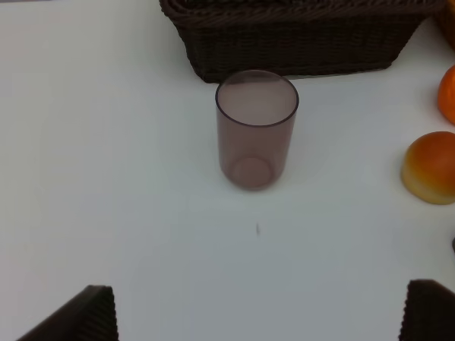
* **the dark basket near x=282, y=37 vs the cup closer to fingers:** the cup
